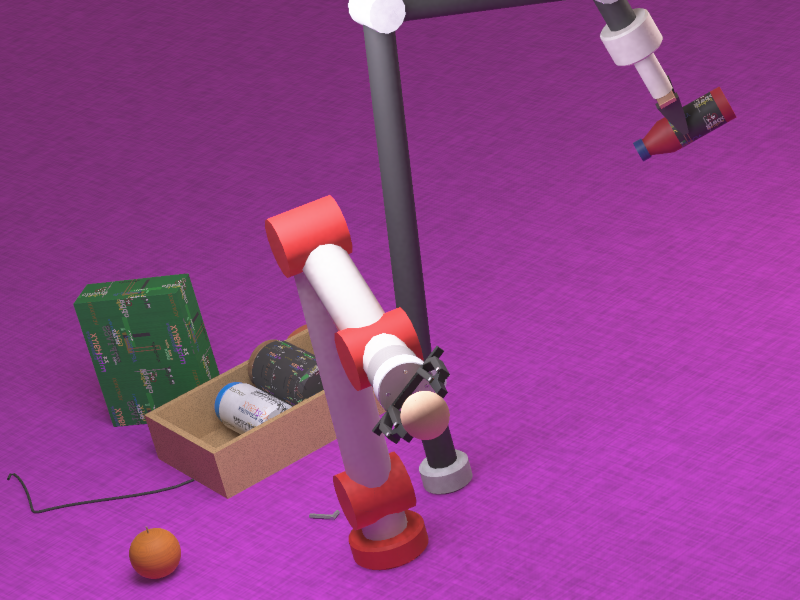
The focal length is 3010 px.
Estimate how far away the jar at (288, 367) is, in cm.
434.8
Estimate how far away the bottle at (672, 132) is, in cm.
410.2
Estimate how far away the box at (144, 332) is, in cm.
451.5
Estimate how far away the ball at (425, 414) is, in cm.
351.2
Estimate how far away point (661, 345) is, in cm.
431.3
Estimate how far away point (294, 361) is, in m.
4.316
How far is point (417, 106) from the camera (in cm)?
534.1
